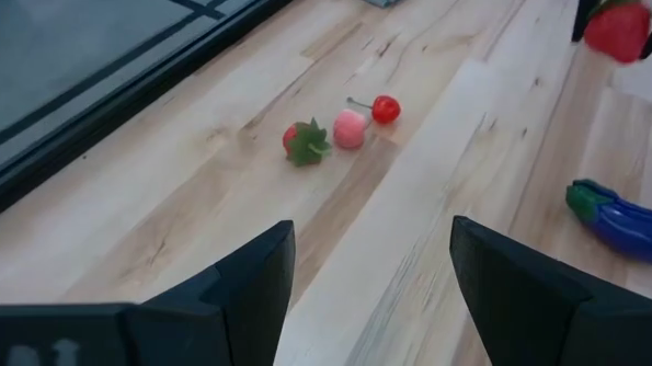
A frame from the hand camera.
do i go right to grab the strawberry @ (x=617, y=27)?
yes
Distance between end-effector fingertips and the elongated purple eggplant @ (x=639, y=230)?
about 21.9 cm
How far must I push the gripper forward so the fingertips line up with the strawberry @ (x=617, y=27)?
about 12.0 cm
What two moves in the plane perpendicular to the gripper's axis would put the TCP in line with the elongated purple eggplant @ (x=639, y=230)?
18.4 cm right / 5.7 cm down
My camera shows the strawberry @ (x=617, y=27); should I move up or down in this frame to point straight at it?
up
